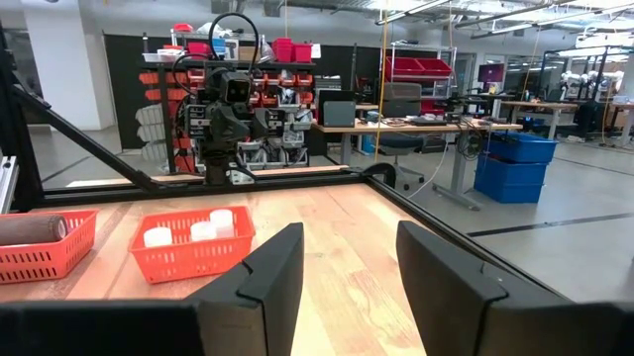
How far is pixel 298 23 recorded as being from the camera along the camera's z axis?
16.285 feet

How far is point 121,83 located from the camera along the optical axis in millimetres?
3589

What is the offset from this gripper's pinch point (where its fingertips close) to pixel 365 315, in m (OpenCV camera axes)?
(0.041, 0.129, 0.242)

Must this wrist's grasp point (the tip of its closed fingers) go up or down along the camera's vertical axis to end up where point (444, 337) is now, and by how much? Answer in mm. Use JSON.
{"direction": "down", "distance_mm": 18}

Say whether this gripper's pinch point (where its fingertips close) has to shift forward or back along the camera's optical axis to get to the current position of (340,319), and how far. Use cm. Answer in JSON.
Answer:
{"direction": "forward", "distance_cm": 23.5}

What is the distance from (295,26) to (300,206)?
497.4 cm

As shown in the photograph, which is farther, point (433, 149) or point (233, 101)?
point (433, 149)

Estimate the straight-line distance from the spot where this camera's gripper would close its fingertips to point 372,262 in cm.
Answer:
36.7

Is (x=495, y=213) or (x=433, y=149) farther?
(x=433, y=149)

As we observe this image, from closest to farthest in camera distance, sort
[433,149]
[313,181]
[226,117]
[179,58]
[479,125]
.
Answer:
[226,117], [313,181], [179,58], [479,125], [433,149]

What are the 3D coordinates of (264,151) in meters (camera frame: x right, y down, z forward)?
(-0.397, -0.221, 2.378)

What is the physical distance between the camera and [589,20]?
501.6 cm

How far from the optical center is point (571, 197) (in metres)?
3.198

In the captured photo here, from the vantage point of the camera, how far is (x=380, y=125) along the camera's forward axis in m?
2.493

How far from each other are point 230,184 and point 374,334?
19.79 inches

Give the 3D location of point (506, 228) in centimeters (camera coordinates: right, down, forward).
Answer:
(147.4, 36.9, 249.2)

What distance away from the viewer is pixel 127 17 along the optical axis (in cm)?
450.0

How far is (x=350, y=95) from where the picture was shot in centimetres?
230.5

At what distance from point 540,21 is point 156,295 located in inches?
251.57

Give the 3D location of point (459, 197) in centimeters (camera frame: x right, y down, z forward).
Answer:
(133.1, 14.7, 301.7)

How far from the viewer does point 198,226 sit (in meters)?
0.423

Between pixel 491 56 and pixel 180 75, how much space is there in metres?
4.992

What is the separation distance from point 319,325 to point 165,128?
2504 mm

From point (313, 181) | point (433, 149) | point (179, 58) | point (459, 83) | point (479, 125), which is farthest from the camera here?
point (459, 83)

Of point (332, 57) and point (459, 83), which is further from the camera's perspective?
point (459, 83)

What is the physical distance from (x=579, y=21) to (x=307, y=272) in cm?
672.7

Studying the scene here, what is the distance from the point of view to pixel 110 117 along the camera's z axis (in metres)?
4.812
